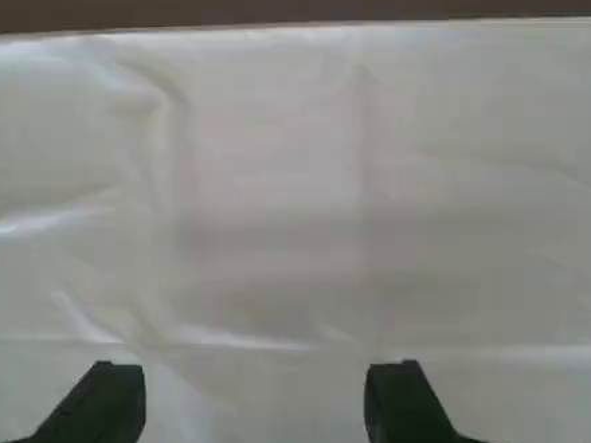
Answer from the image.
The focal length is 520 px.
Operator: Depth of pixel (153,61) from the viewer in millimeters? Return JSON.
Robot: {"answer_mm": 555}
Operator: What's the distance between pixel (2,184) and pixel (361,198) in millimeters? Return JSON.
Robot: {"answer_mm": 403}
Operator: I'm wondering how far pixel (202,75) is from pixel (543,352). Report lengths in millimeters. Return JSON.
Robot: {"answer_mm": 493}
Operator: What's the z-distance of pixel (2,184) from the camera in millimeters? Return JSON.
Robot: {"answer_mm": 577}
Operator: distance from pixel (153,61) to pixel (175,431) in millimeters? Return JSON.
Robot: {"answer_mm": 425}
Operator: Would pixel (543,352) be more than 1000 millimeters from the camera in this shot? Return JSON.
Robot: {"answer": false}
